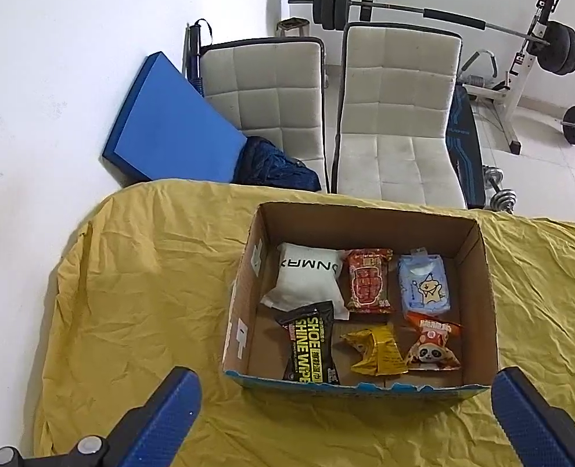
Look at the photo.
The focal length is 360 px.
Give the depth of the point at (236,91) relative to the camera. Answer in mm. 984 millimetres
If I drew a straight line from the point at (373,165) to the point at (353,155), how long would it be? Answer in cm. 7.7 centimetres
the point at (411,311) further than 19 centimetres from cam yes
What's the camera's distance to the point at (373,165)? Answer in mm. 1109 millimetres
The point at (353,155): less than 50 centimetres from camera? no
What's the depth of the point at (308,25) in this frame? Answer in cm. 170.7 centimetres
